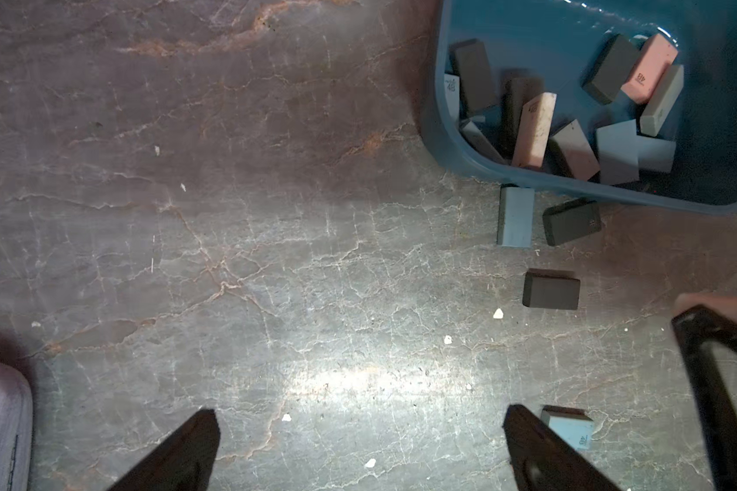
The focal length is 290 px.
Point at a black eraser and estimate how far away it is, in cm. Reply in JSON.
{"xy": [548, 291], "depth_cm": 24.3}
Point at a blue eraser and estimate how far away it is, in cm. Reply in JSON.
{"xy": [516, 198], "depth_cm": 23.4}
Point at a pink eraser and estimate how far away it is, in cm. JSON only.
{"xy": [658, 53], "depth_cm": 23.7}
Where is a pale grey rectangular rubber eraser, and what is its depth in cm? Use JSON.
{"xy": [670, 86], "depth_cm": 23.0}
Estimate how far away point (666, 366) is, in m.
0.274
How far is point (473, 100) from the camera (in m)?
0.221
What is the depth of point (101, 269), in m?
0.210
